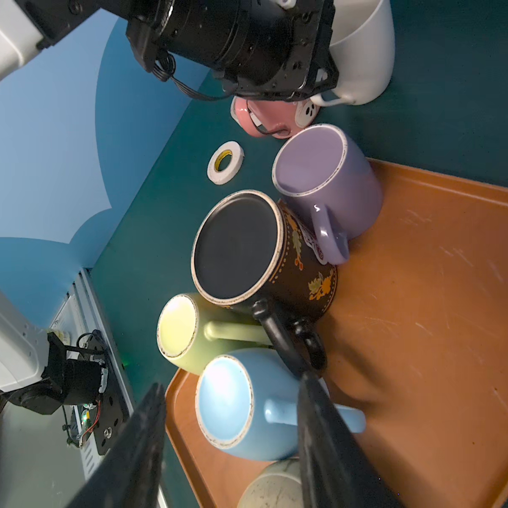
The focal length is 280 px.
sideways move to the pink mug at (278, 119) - right 0.078 metres
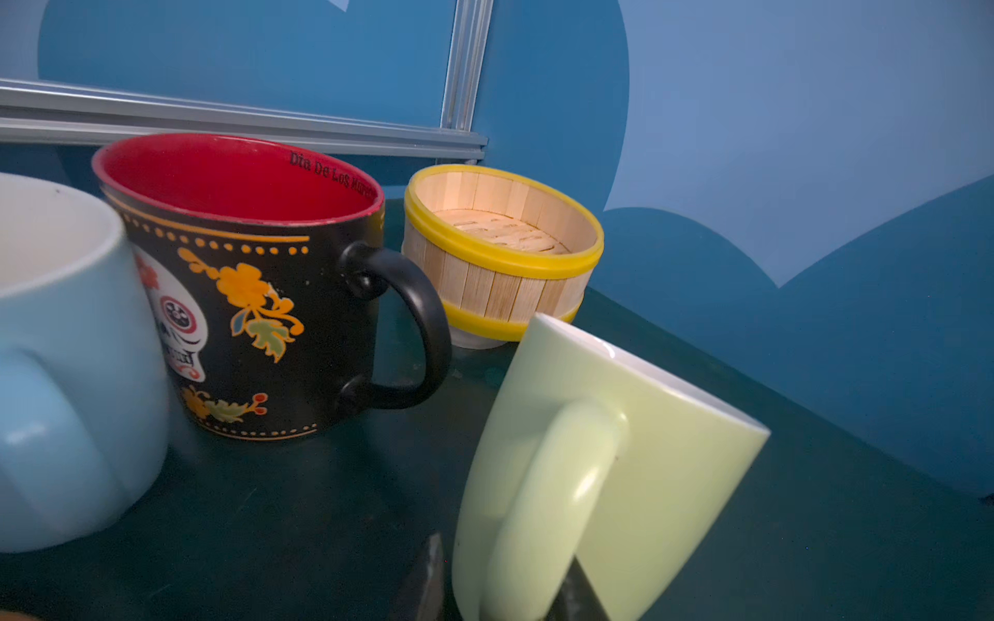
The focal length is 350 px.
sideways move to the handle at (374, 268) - left 0.043 metres
